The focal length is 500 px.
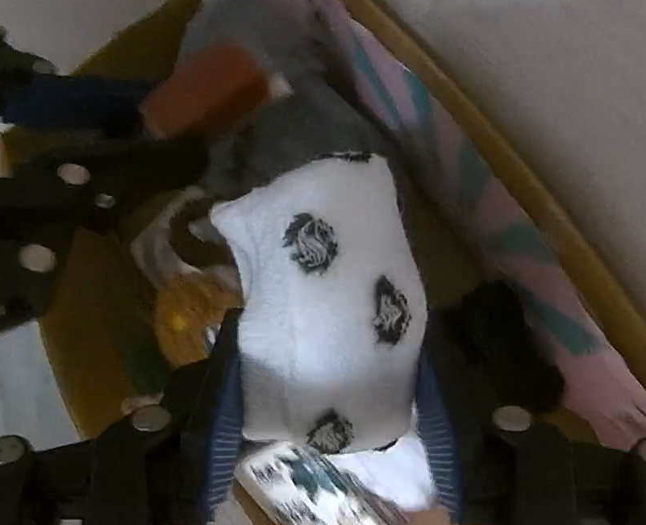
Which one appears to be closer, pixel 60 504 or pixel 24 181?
pixel 60 504

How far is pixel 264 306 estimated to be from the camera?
10.3 centimetres

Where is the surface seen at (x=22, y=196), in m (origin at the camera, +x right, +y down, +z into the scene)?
(-0.062, -0.012, 0.088)

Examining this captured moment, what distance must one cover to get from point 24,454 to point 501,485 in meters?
0.076

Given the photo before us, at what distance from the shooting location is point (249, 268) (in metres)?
0.109

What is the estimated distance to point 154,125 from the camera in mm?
131

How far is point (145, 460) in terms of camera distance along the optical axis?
0.226 feet

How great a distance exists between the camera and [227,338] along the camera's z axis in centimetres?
10.4

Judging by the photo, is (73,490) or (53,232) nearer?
(73,490)

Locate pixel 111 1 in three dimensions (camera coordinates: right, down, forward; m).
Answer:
(-0.141, -0.166, 0.271)

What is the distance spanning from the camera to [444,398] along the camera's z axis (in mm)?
86

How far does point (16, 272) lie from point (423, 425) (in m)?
0.090

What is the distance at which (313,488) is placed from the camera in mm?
191

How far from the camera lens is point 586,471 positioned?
0.070m

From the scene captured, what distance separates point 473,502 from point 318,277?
5.4 centimetres

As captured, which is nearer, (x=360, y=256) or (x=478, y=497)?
(x=478, y=497)

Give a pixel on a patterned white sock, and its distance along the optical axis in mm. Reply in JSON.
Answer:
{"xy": [327, 293], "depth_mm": 101}

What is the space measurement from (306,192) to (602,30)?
0.077 metres
